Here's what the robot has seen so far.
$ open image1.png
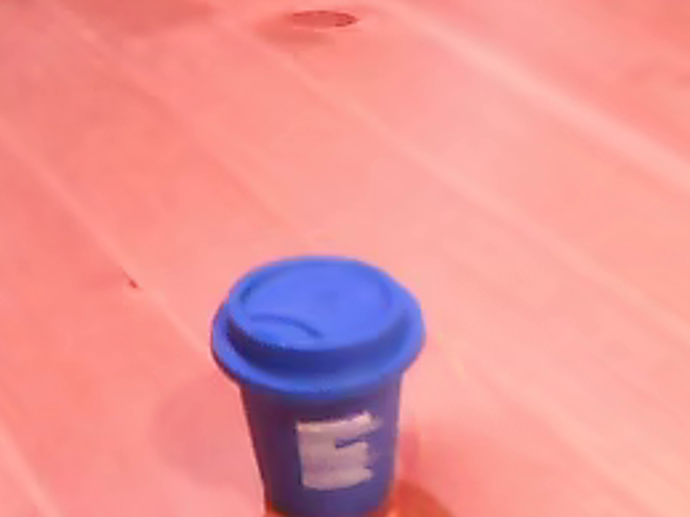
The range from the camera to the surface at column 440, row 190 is 0.320m.
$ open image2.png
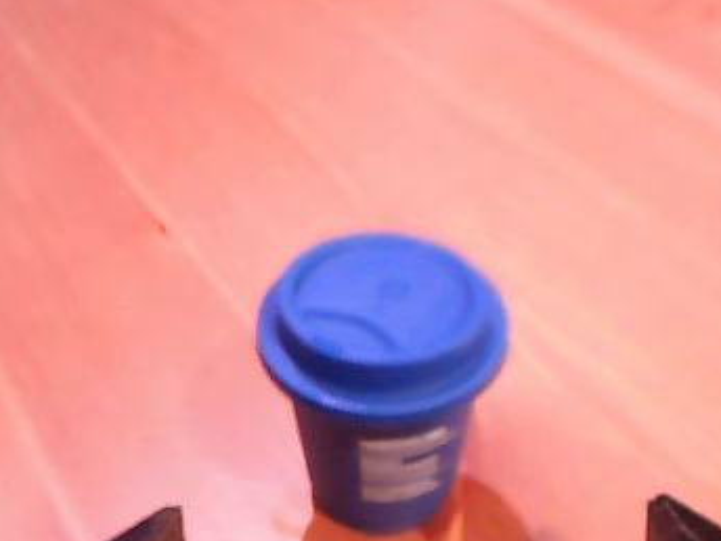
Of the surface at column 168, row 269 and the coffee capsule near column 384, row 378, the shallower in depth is the coffee capsule near column 384, row 378.
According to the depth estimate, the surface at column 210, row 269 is 0.203m from the camera.
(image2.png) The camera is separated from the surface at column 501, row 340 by 0.133m.
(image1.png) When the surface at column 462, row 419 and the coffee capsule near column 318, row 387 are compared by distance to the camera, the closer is the coffee capsule near column 318, row 387.
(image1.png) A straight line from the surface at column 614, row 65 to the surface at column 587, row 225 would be 0.096m long.
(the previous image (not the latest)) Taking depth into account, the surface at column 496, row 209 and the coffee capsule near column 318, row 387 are 0.131m apart.
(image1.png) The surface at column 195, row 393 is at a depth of 0.251m.
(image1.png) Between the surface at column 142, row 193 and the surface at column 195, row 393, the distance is 0.088m.
